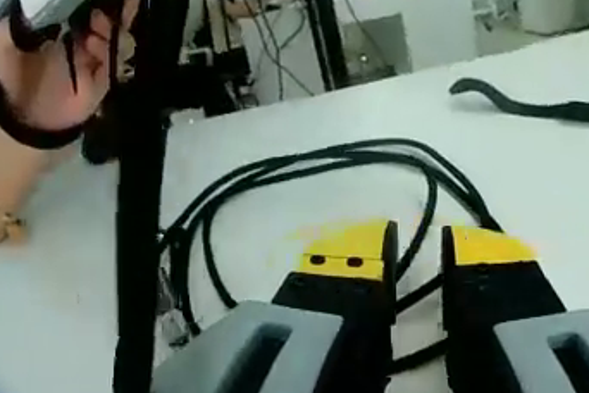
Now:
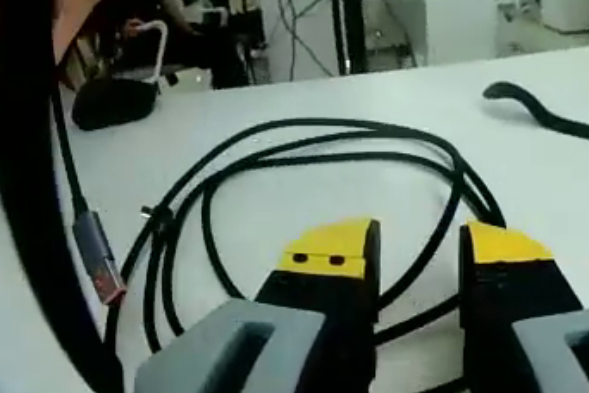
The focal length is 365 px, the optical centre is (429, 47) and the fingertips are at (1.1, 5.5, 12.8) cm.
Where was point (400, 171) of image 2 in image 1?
[384, 175]
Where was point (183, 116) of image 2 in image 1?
[182, 142]
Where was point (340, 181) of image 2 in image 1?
[325, 186]
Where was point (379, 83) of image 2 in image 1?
[356, 98]
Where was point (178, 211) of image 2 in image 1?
[188, 230]
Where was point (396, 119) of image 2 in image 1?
[372, 127]
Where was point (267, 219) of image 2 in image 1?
[264, 227]
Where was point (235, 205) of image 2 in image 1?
[233, 224]
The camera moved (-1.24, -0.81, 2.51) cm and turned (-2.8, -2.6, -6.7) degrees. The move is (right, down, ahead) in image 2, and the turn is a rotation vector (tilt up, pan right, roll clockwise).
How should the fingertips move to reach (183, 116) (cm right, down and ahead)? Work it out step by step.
Match in image 1: (182, 142)
Lens distortion: too large to triangulate
Depth: about 25.5 cm
Right of the camera: about -20.9 cm
Down from the camera: about 5.9 cm
Offset = (right, down, depth) - fingertips = (-20.9, 5.9, 25.5) - (1.1, 5.5, 12.8) = (-22.0, 0.4, 12.7) cm
If I closed now, would that point be between the fingertips? no
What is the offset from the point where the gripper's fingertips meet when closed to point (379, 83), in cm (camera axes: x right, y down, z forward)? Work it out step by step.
Match in image 1: (356, 98)
Lens distortion: small
Without the rotation = (356, 98) rotated by (2.8, 2.6, 6.7) degrees = (369, 72)
Disparity in y = 72 - 83 = -11 px
Pixels from centre = 72 - 47 = 25 px
Depth = (focal length * move down - pixels from centre * move ahead) / disparity = (365 * (-0.81) - 25 * 2.51) / (-11) = (-295.65 - 62.75) / (-11) = -358.4 / (-11) = 32.6 cm
Right of the camera = (x - centre x) * depth / focal length = (379 - 429) * 32.6 / 365 = -4.5 cm
Down from the camera = (y - centre y) * depth / focal length = (83 - 47) * 32.6 / 365 = 3.2 cm
Offset = (right, down, depth) - fingertips = (-4.5, 3.2, 32.6) - (1.1, 5.5, 12.8) = (-5.6, -2.3, 19.8) cm
If I closed now, would that point be between the fingertips? no
